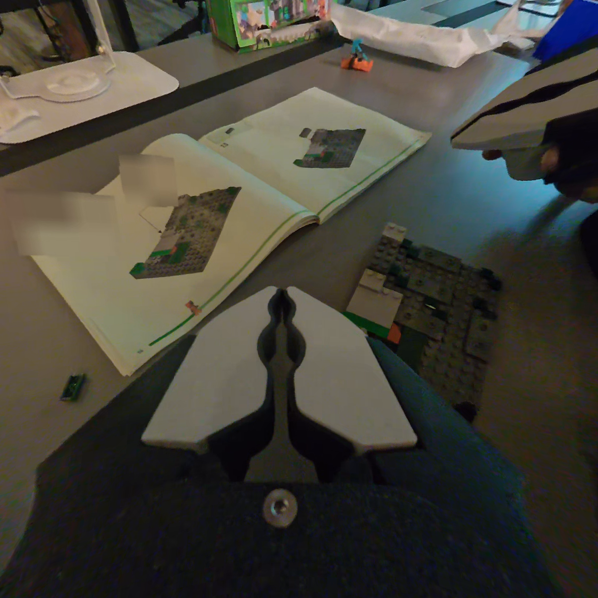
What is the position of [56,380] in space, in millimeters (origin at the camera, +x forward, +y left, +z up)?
(169, 152, -51)

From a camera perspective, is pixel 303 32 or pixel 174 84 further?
pixel 303 32

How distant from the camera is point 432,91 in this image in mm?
419

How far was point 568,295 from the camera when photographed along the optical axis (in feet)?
0.763

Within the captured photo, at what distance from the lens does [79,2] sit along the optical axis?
1.289 meters

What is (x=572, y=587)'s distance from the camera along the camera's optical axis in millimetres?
135

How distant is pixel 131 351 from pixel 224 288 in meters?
0.075

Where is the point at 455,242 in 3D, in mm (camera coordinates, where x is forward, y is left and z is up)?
(257, -133, 47)

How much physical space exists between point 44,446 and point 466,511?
20.3 cm

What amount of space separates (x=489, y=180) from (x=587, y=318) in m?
0.162

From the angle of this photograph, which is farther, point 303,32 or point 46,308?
point 303,32

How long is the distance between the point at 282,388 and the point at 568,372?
18.8cm

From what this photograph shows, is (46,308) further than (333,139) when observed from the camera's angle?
No

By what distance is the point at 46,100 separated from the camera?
1.132ft

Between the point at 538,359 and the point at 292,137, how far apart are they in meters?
0.308

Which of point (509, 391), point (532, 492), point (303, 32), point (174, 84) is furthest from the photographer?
point (303, 32)

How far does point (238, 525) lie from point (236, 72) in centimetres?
53.1

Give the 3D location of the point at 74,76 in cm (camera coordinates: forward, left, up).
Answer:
(37.0, 29.3, 28.5)

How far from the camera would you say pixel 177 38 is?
209.1 centimetres

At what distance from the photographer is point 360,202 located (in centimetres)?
28.1

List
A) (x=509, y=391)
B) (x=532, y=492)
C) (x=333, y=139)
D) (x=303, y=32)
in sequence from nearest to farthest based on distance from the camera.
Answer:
(x=532, y=492)
(x=509, y=391)
(x=333, y=139)
(x=303, y=32)

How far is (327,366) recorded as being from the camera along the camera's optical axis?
84mm

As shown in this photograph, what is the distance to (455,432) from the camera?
0.067 metres
